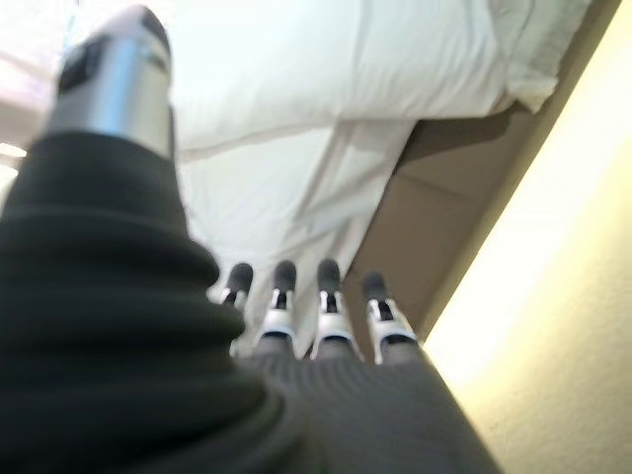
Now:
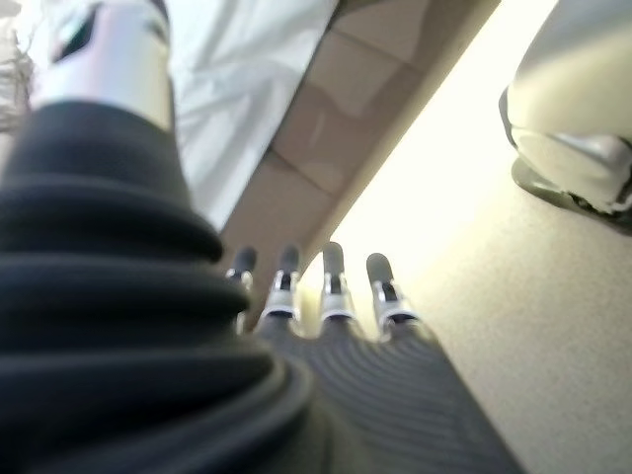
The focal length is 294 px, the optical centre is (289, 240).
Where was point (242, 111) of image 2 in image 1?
[329, 238]
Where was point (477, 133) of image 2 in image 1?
[557, 244]
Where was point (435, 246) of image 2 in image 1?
[533, 358]
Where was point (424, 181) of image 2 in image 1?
[508, 289]
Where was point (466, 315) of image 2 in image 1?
[580, 439]
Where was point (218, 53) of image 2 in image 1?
[312, 202]
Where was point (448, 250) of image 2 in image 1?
[548, 363]
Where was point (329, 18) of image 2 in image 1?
[397, 165]
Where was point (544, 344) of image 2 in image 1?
out of view
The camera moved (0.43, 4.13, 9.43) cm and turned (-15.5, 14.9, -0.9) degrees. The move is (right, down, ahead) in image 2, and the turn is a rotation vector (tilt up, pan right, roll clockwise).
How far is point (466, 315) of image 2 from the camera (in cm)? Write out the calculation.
In image 1: (580, 439)
Lens distortion: too large to triangulate
Depth ≈ 50.2 cm
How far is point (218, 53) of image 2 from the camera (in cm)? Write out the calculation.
In image 1: (312, 202)
Lens distortion: small
With the camera's turn undone = (312, 202) rotated by (15.5, -14.9, 0.9) degrees = (235, 114)
Shift in y = 114 − 53 = 61 px
Pixels from centre = 114 − 240 = -126 px
Depth = (focal length × move down − pixels from centre × move ahead) ÷ shift = (294 × 4.13 − (-126) × 9.43) ÷ 61 = (1214.22 − (-1188.18)) ÷ 61 = 2402.4 ÷ 61 = 39.4 cm
